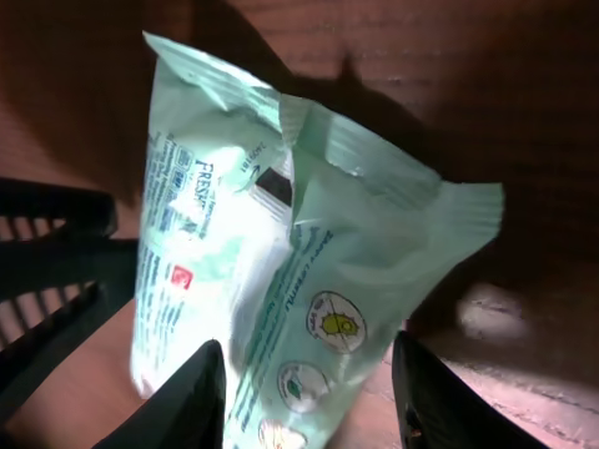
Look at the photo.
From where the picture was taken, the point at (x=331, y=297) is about 8.2 centimeters away.
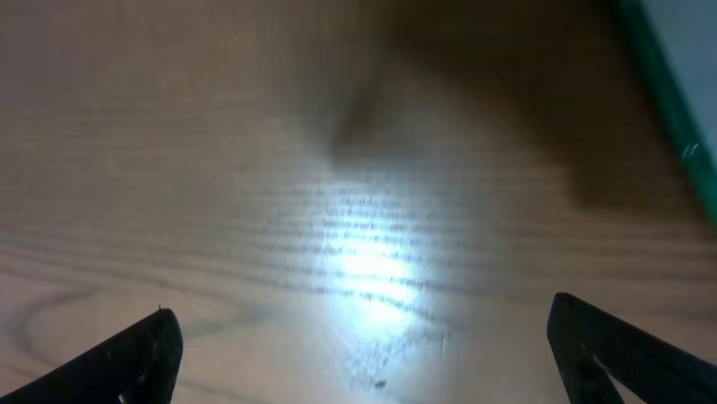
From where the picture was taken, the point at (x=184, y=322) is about 19.1 centimeters away.
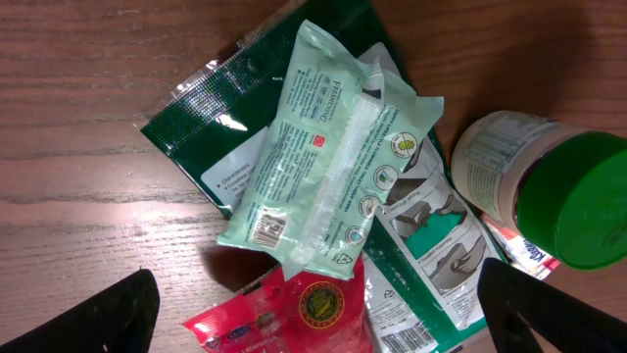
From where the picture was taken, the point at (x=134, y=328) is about 8.4 centimeters away.
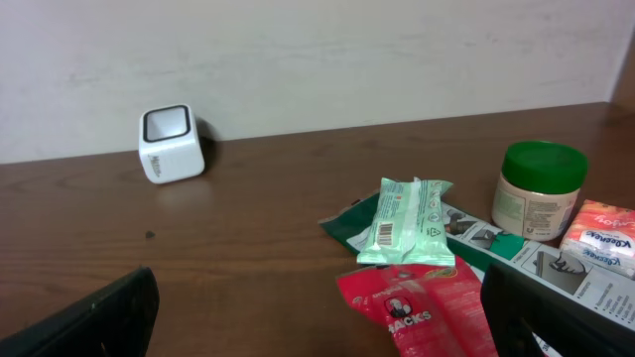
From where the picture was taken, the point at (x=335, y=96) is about 58.4 centimeters away.
